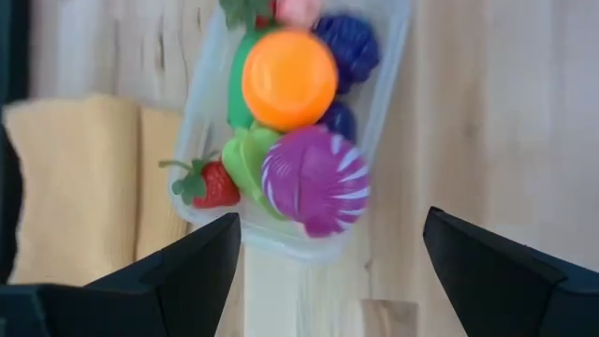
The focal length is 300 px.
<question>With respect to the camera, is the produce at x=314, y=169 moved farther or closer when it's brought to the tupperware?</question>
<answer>farther</answer>
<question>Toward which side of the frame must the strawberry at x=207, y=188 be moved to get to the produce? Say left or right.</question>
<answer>right</answer>
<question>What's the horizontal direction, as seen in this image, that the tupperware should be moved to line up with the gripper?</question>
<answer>right</answer>
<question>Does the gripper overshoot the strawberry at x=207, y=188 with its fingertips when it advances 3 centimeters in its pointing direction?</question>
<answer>no</answer>
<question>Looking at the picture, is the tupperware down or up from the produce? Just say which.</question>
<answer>down</answer>
